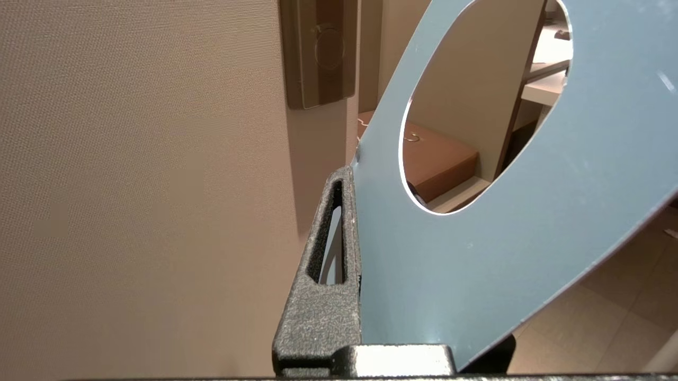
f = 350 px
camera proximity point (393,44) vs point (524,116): point (524,116)
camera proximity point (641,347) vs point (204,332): point (204,332)
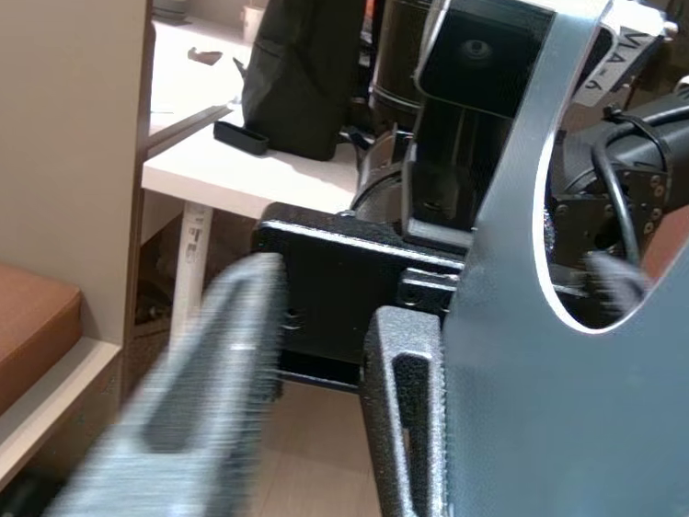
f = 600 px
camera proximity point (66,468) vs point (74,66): point (74,66)
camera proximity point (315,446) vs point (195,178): point (195,178)
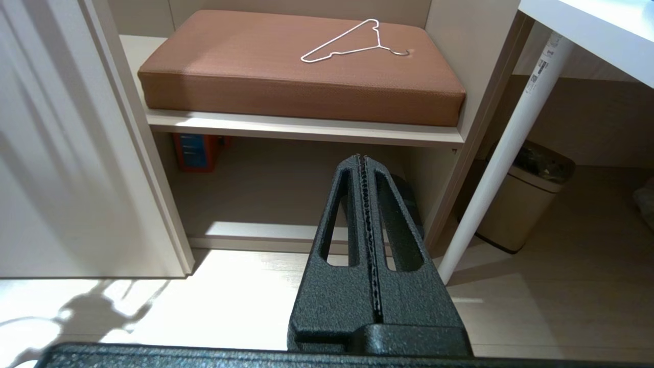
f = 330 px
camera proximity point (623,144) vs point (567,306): point (567,306)
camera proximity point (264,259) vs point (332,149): point (264,259)
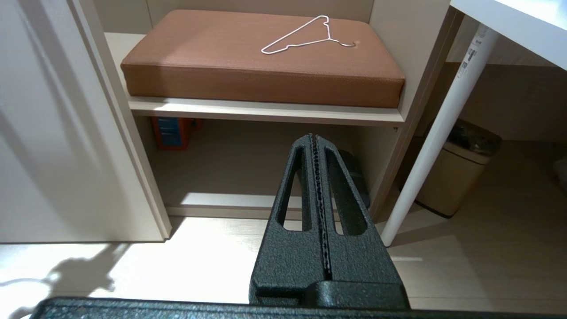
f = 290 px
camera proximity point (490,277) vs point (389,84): point (389,84)
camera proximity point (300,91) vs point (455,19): point (455,19)
